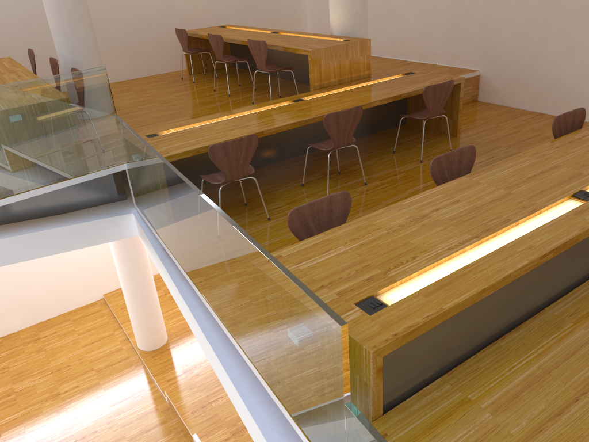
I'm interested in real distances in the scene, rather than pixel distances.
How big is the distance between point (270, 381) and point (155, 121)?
146 inches

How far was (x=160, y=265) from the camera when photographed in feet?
12.6

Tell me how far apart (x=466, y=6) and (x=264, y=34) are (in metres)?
2.47

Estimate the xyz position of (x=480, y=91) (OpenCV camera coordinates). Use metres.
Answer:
(2.33, -1.63, 6.41)

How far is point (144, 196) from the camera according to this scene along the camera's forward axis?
3.86 m

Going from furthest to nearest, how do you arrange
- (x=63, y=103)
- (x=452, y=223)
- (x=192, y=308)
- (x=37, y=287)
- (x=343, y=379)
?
(x=37, y=287) > (x=63, y=103) > (x=192, y=308) > (x=452, y=223) > (x=343, y=379)

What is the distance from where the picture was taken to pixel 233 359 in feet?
9.63

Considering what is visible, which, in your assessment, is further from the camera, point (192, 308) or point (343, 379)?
point (192, 308)

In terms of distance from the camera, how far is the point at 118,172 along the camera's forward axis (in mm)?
4435

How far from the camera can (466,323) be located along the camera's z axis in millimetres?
1950

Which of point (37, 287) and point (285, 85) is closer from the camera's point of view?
point (285, 85)

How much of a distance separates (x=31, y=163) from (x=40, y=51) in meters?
3.82

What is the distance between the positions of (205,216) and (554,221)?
1.63m

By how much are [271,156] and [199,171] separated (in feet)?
2.47

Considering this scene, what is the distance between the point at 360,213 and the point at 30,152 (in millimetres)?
2473

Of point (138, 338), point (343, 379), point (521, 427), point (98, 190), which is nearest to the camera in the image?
point (343, 379)

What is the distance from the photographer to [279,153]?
4982 millimetres

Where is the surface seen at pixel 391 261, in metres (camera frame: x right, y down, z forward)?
(0.41, 0.17, 2.12)

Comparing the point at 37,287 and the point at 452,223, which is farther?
the point at 37,287

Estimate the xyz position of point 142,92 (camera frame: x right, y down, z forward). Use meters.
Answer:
(-1.99, -1.68, 6.67)

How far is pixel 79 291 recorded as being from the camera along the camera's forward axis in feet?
27.0

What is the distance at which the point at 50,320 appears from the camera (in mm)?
8049

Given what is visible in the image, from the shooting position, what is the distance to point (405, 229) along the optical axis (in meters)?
2.36
